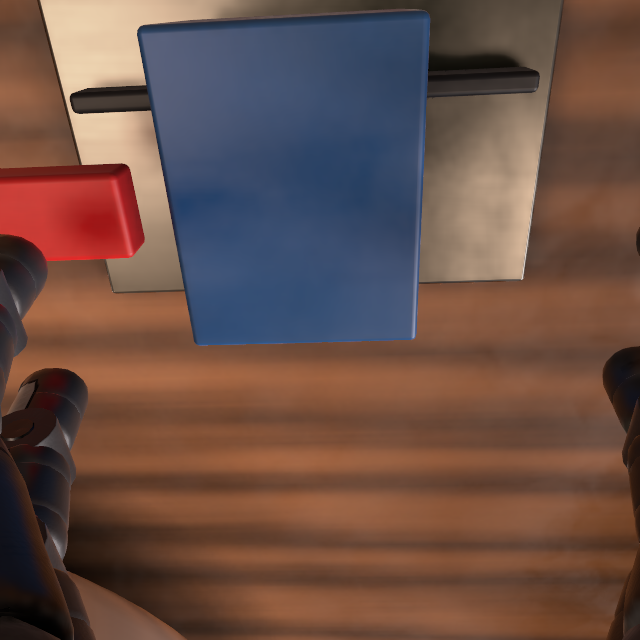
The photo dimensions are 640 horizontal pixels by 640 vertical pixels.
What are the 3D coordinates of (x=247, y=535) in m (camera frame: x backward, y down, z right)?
(-0.339, 0.131, -0.044)

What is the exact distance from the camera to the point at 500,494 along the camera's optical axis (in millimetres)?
316

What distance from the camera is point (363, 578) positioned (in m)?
0.356

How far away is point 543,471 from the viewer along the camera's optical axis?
30.7cm

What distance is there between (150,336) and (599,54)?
0.223 meters

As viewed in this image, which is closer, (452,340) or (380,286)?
(380,286)

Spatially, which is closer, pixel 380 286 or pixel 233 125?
pixel 233 125

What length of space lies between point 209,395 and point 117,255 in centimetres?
14.5

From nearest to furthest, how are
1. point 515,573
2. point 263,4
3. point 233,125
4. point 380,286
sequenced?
point 233,125
point 380,286
point 263,4
point 515,573

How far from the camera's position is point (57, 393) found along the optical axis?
13.7 centimetres

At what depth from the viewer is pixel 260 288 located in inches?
6.48

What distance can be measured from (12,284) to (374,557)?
0.296 metres

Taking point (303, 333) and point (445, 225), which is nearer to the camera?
point (303, 333)

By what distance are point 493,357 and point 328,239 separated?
5.78 inches

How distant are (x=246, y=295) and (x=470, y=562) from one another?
265mm

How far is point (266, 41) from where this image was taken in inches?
5.21

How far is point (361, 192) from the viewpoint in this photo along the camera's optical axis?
0.150 m

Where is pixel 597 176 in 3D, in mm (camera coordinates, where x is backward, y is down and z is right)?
(-227, -58, 113)

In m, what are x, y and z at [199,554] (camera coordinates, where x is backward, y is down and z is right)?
(-0.349, 0.147, -0.075)

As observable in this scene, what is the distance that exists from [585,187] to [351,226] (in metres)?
0.129

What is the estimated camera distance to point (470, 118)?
0.206 m

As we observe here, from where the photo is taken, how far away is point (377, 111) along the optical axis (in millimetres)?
140

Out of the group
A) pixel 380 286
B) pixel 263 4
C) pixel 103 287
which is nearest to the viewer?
pixel 380 286
